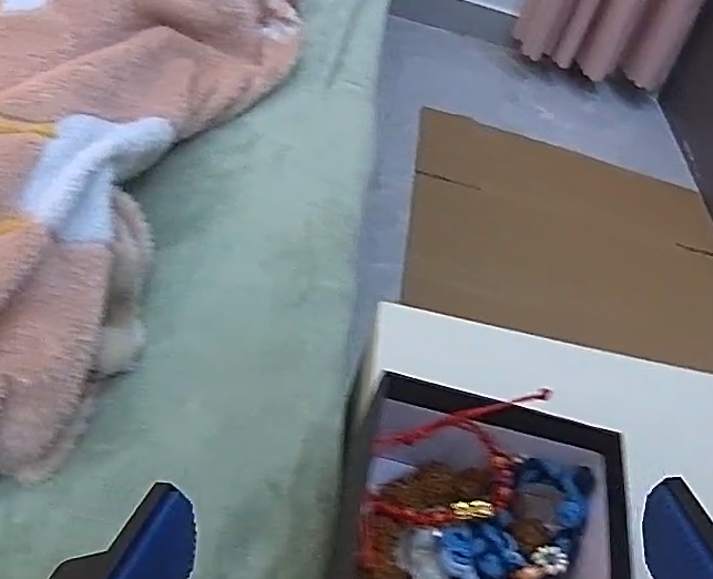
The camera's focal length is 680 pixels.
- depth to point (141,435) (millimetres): 287
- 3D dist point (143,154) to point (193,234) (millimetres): 55
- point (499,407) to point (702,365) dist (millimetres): 955
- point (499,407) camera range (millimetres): 264
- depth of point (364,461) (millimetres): 238
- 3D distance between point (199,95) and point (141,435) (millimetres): 245
